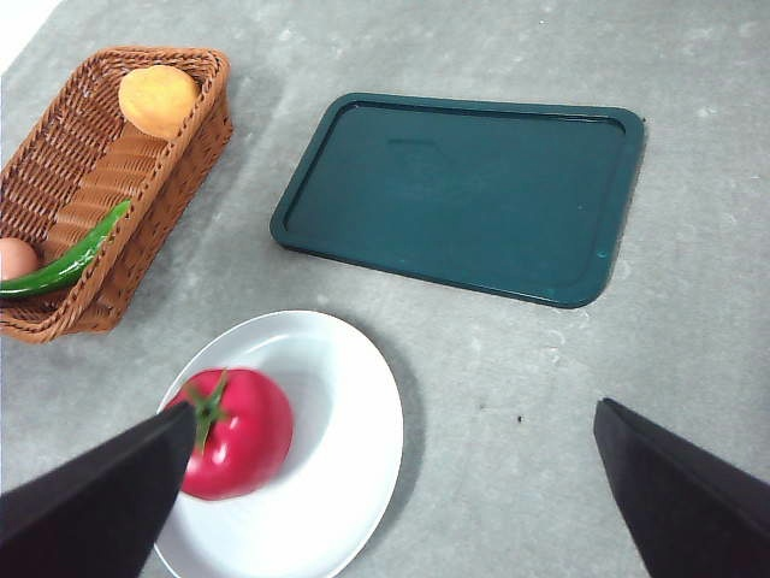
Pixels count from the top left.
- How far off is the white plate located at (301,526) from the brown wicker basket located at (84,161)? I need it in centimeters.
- 42.8 centimetres
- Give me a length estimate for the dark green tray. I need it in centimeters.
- 26.3 centimetres
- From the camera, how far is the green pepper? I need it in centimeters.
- 44.9 centimetres
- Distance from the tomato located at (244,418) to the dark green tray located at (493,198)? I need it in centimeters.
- 23.0 centimetres
